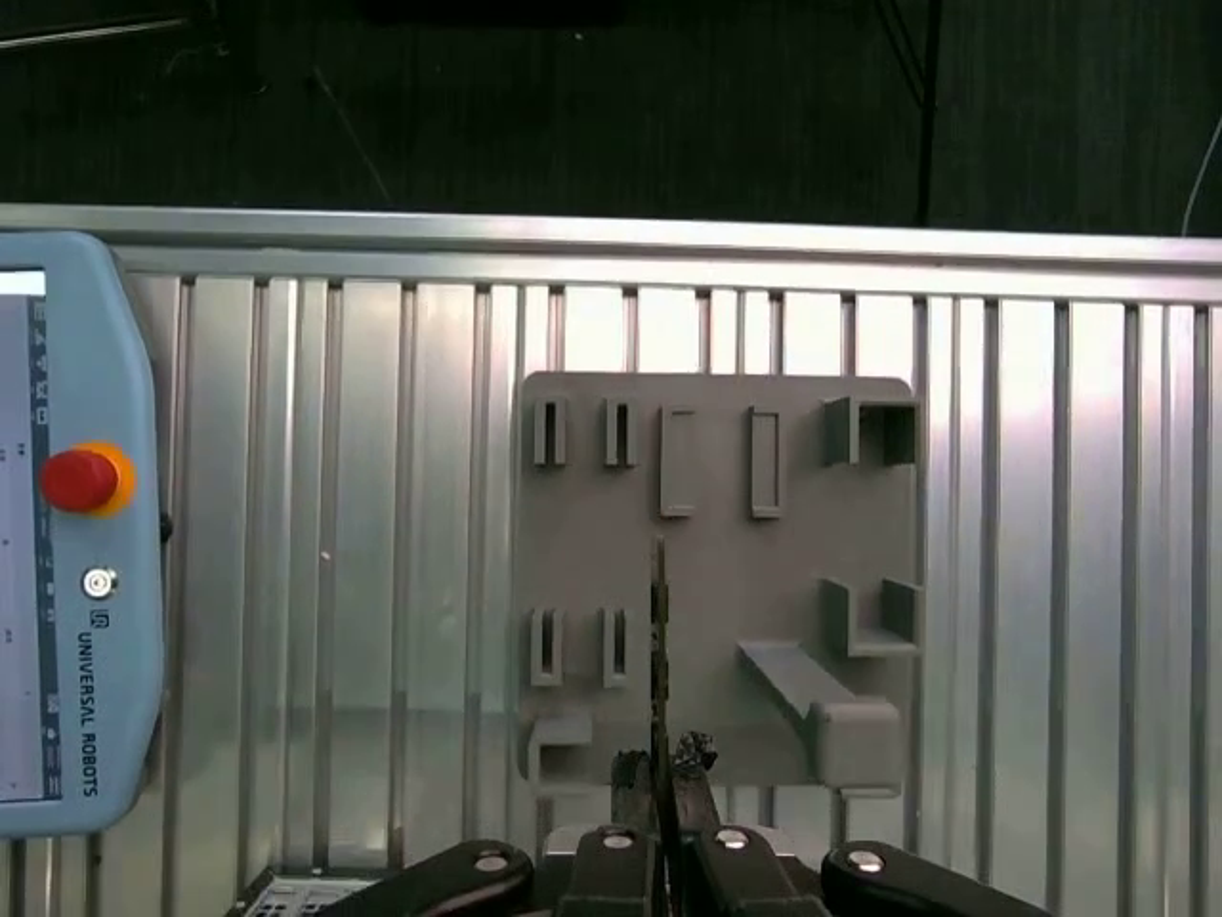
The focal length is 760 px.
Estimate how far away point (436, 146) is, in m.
1.203
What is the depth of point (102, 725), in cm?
36.1
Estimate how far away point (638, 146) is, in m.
1.207
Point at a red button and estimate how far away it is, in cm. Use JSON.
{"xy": [79, 478], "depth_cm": 34.3}
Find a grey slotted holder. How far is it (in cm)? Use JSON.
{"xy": [774, 482], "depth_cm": 39.0}
